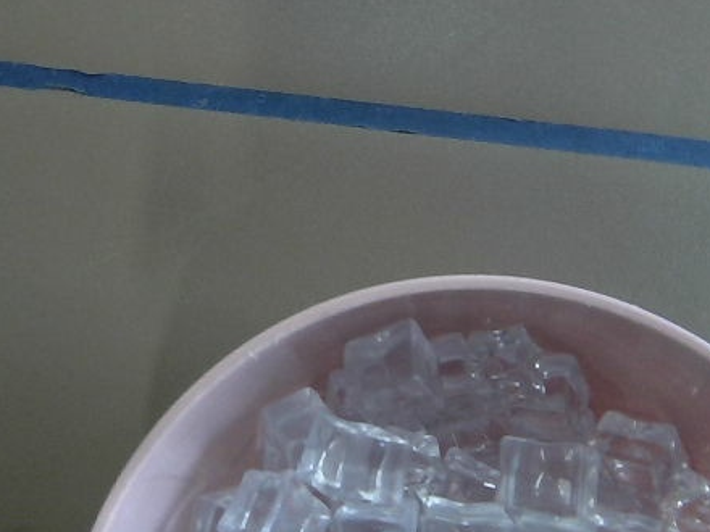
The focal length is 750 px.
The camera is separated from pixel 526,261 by twenty-eight centimetres.
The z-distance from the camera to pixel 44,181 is twenty-eight centimetres.
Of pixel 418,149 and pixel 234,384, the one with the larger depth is pixel 418,149.
